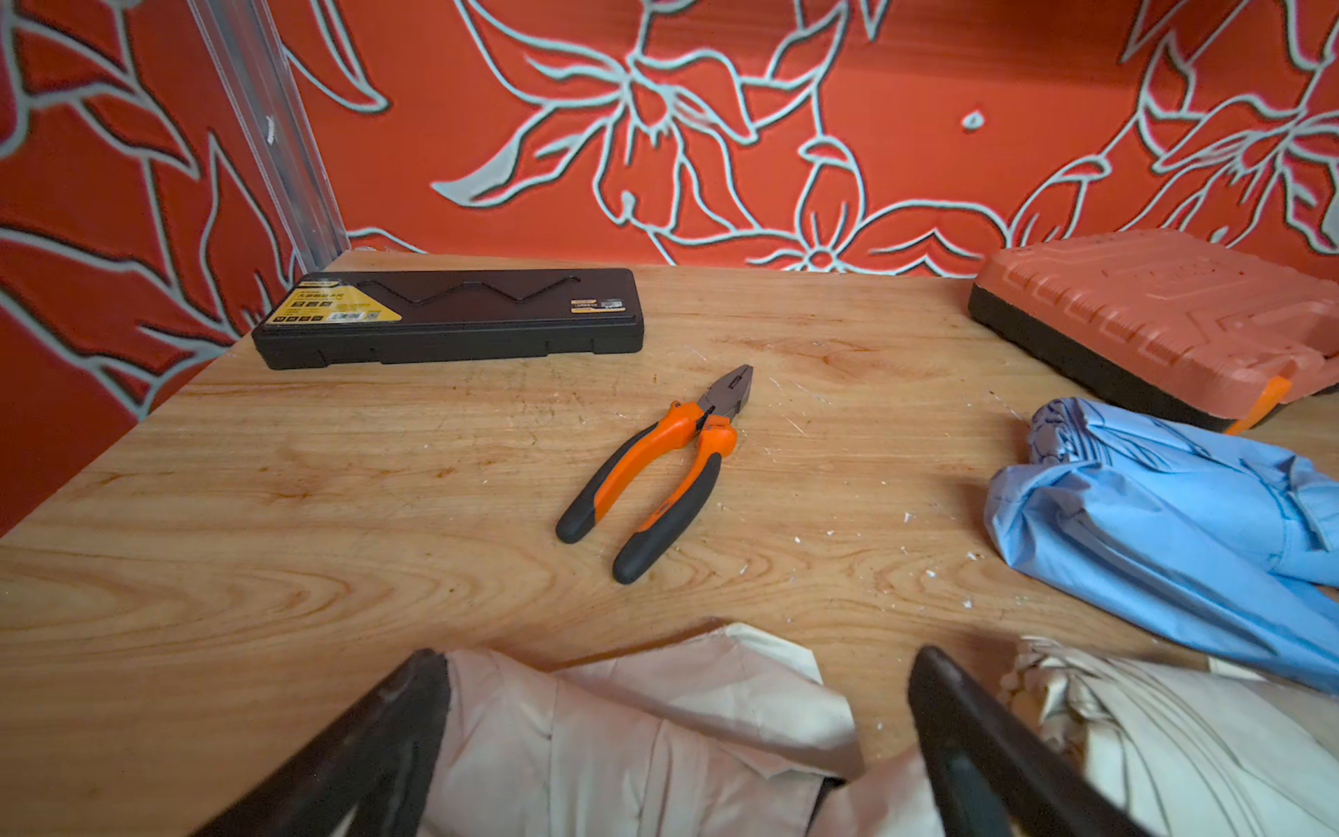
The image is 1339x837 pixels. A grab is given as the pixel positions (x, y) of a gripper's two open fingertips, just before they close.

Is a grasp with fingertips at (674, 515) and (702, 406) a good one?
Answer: No

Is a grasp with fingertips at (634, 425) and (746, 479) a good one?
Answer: Yes

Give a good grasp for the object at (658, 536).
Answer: [[637, 428], [741, 485]]

